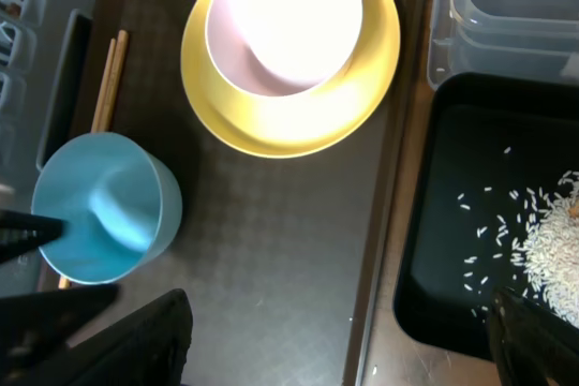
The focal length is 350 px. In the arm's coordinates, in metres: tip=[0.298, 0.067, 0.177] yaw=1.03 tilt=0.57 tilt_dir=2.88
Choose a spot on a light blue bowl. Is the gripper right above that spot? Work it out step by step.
Light blue bowl: pixel (107, 189)
Going straight down, the gripper lands at: (373, 261)
Offset right in the image ≈ -0.247 m
Offset up in the image ≈ 0.062 m
Image right, in the arm's axes = (cos(yaw), sin(yaw)) = (cos(1.03), sin(1.03)) = (0.515, 0.857)
Image up, in the arm's axes = (-sin(yaw), cos(yaw)) = (-0.857, 0.515)
Move = offset right × image right + offset up × image up = -0.247 × (0.515, 0.857) + 0.062 × (-0.857, 0.515) = (-0.180, -0.180) m
Goal = tip + move = (0.298, 0.067) + (-0.180, -0.180) = (0.118, -0.113) m
Length of the move = √((-0.180)² + (-0.180)²) = 0.255 m
Lined up (within 0.02 m)? 0.255 ≥ 0.02, so no
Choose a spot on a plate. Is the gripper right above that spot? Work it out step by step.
Plate: pixel (275, 128)
Going straight down, the gripper lands at: (373, 261)
Offset right in the image ≈ -0.083 m
Offset up in the image ≈ 0.111 m
Image right, in the arm's axes = (cos(yaw), sin(yaw)) = (cos(1.03), sin(1.03)) = (0.515, 0.857)
Image up, in the arm's axes = (-sin(yaw), cos(yaw)) = (-0.857, 0.515)
Move = offset right × image right + offset up × image up = -0.083 × (0.515, 0.857) + 0.111 × (-0.857, 0.515) = (-0.138, -0.014) m
Goal = tip + move = (0.298, 0.067) + (-0.138, -0.014) = (0.160, 0.053) m
Length of the move = √((-0.138)² + (-0.014)²) = 0.139 m
Lined up (within 0.02 m)? 0.139 ≥ 0.02, so no
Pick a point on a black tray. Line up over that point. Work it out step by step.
Black tray: pixel (563, 123)
Going straight down, the gripper lands at: (373, 261)
Offset right in the image ≈ 0.144 m
Offset up in the image ≈ 0.105 m
Image right, in the arm's axes = (cos(yaw), sin(yaw)) = (cos(1.03), sin(1.03)) = (0.515, 0.857)
Image up, in the arm's axes = (-sin(yaw), cos(yaw)) = (-0.857, 0.515)
Move = offset right × image right + offset up × image up = 0.144 × (0.515, 0.857) + 0.105 × (-0.857, 0.515) = (-0.016, 0.177) m
Goal = tip + move = (0.298, 0.067) + (-0.016, 0.177) = (0.282, 0.244) m
Length of the move = √((-0.016)² + 0.177²) = 0.178 m
Lined up to begin with (within 0.02 m)? 0.178 ≥ 0.02, so no
